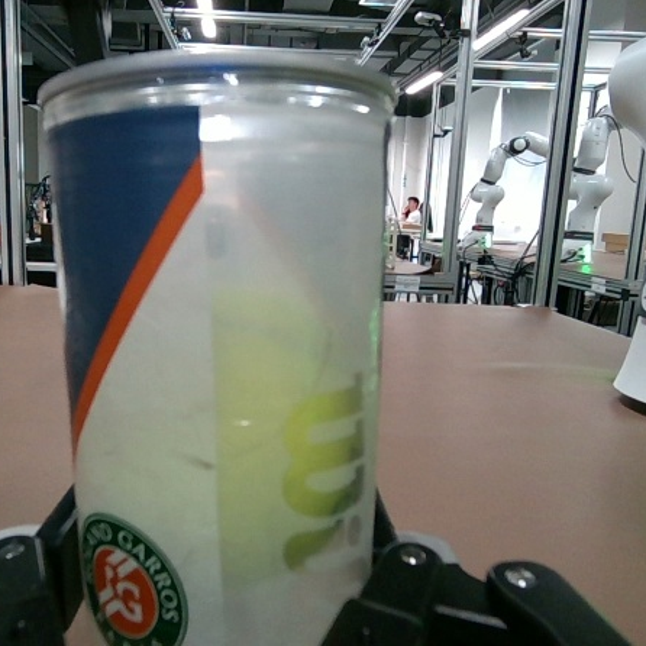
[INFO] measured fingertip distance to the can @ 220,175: 11.3 centimetres
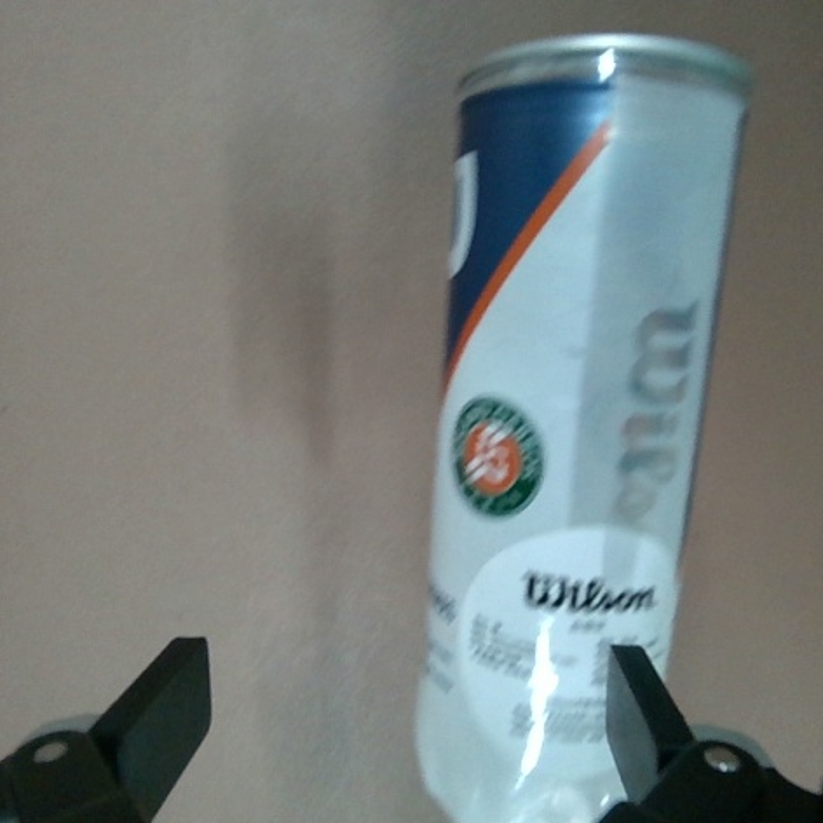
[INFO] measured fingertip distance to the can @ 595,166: 12.7 centimetres
